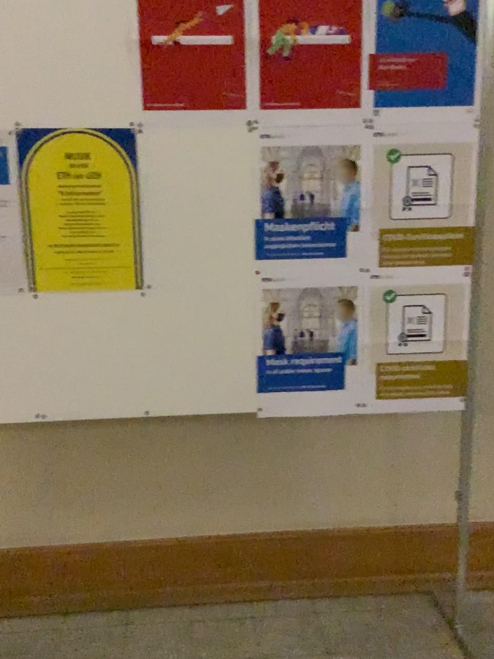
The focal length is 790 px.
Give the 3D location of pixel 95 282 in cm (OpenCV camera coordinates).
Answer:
(-40, -12, 208)

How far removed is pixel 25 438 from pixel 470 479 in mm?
1447

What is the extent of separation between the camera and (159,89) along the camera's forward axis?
6.44 ft

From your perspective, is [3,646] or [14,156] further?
[3,646]

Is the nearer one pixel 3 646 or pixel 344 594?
pixel 3 646

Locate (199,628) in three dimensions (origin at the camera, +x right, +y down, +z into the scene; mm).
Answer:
(-145, 919, 2443)

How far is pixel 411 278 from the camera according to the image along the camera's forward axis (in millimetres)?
2133

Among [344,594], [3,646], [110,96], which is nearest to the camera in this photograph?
[110,96]

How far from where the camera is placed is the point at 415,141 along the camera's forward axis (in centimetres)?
204

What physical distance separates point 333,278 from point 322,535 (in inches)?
37.1

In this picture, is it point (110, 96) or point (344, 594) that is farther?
point (344, 594)

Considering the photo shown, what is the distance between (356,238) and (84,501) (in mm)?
1209

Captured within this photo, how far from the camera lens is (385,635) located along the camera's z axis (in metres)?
2.39

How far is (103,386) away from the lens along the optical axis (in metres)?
2.16

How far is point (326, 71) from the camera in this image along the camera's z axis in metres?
1.98

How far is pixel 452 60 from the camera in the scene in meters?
2.00

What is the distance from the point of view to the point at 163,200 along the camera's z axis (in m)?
2.04

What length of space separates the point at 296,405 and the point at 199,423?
42 centimetres

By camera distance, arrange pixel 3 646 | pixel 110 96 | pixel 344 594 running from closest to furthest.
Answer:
pixel 110 96 < pixel 3 646 < pixel 344 594

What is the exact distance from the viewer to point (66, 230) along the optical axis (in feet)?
6.69

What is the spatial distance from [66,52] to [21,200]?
39 centimetres

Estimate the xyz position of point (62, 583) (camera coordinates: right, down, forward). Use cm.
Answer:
(-59, 81, 255)

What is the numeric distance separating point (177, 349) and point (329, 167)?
0.64 metres
